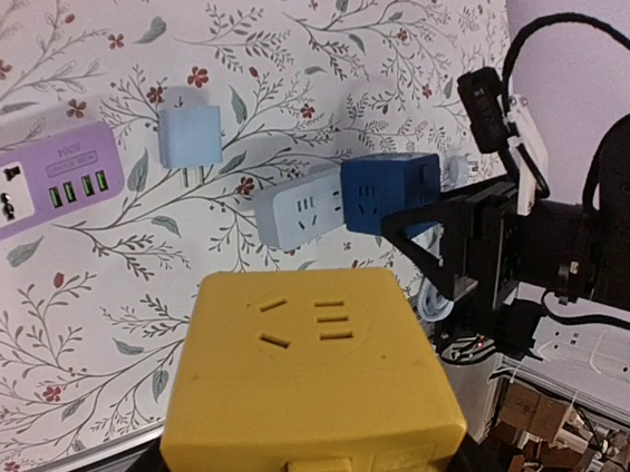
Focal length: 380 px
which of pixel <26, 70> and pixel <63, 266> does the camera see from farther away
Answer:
pixel <63, 266>
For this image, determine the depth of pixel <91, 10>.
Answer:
7.8 inches
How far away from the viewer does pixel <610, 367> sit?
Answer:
13.8 inches
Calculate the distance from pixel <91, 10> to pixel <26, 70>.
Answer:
2.4 inches
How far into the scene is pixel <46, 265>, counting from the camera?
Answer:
8.6 inches
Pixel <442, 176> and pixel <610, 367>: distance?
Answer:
13.1 inches
